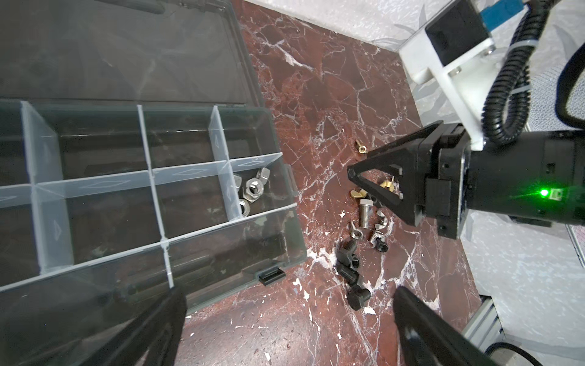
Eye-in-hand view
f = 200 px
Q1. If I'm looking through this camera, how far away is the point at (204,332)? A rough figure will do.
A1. ~9 in

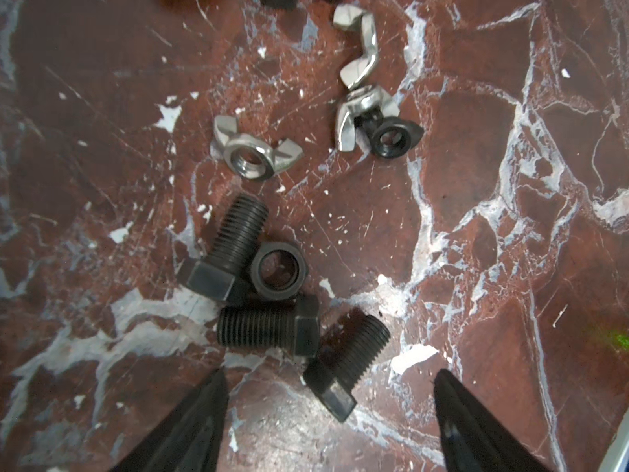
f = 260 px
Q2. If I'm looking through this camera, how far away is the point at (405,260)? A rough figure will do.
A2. ~5 in

